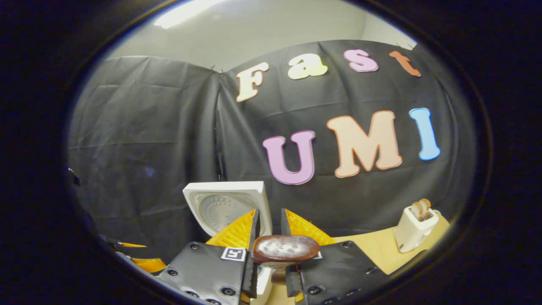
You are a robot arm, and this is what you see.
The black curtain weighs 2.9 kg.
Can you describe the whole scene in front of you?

My gripper is holding a brown, rounded object in front of a black curtain with colourful letters on it. A white, squarish object with a round recess stands behind the gripper on the left, and a small white holder with something brown in it is on the right. The view is round, with dark edges.

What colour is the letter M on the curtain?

Orange.

What distance is the surface at column 206, row 146 from the camera at (centimetres)?

About 78.0 cm.

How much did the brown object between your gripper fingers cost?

I can't tell its price from the photo.

Please tell me whether the surface at column 269, row 65 or the spot at column 226, row 205 is farther from the camera.

The surface at column 269, row 65.

For this image, determine the depth of the surface at column 368, row 145. Measure in centimetres.

About 51.5 cm.

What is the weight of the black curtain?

2.9 kg.

From the camera, how far is the surface at column 238, row 230 (centimetres)?

About 9.0 cm.

